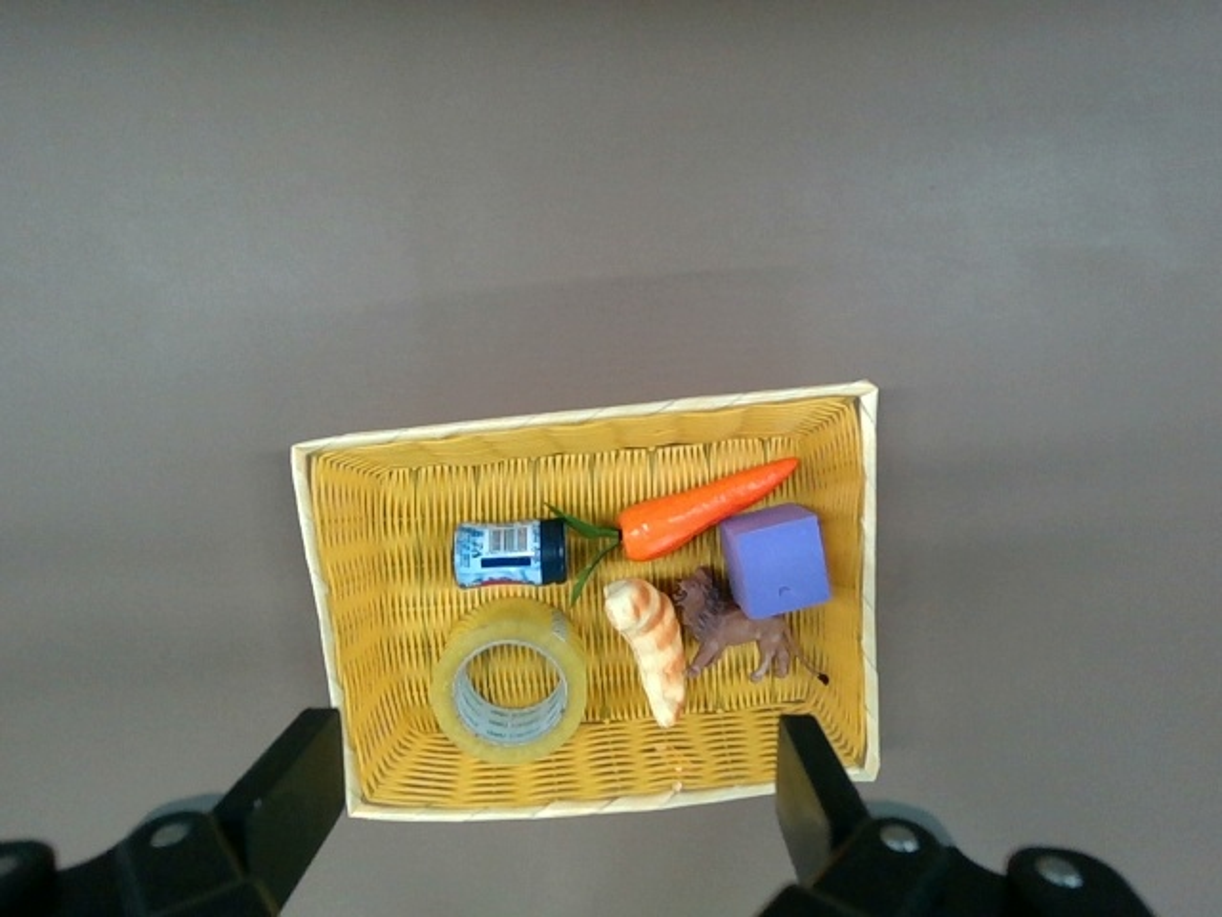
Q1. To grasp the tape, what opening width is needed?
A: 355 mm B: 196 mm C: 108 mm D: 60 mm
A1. C

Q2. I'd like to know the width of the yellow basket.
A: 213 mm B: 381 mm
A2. B

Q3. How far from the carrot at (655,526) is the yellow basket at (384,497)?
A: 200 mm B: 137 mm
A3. A

